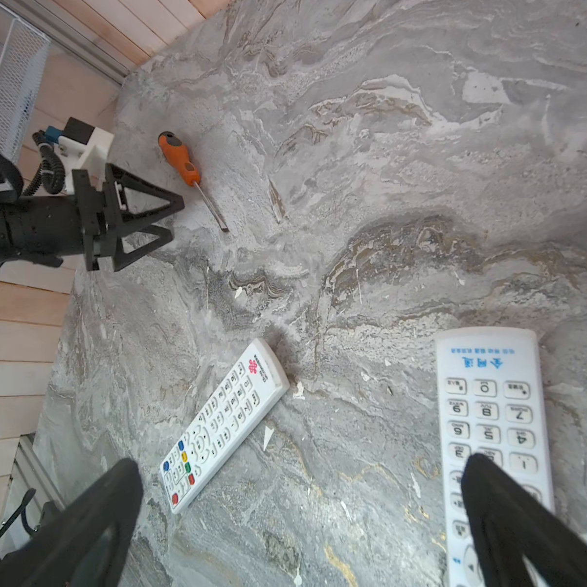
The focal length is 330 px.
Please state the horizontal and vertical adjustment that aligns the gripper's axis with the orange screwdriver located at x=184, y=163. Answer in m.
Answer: Left 0.138 m, up 0.033 m.
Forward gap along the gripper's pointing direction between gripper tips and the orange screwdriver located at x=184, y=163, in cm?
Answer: Approximately 37.6 cm.
